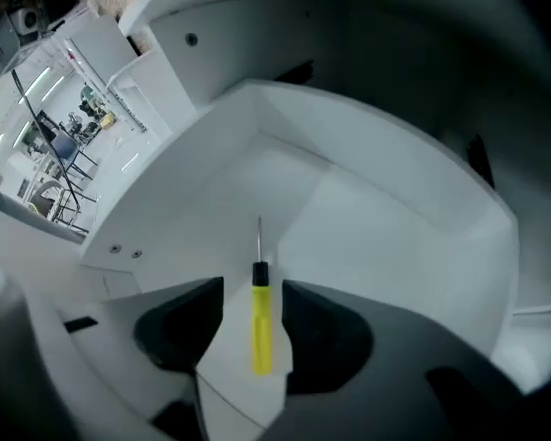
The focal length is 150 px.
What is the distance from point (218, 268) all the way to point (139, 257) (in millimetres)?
113

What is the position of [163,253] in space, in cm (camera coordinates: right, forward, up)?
(-12.9, 14.7, -4.1)

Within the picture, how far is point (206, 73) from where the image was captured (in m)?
0.103

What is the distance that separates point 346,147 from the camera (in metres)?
0.140

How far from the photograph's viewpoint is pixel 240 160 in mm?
177

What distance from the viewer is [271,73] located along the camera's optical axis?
16.0 cm

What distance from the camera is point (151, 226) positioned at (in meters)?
0.140

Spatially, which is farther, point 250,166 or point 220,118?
point 250,166

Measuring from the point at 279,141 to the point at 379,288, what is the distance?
7.87 inches

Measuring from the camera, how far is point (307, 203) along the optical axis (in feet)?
0.511

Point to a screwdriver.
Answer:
(261, 326)

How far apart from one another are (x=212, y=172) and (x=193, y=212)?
0.055 metres

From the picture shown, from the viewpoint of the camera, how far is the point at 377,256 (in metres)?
0.136

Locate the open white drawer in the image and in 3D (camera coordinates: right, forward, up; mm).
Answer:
(393, 198), at (134, 150, 22)

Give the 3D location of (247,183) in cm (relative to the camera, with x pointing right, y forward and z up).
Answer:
(-3.2, 16.6, 4.2)

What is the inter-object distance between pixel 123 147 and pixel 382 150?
1.991 meters

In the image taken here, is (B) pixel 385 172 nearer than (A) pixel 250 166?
Yes

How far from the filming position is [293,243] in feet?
0.477
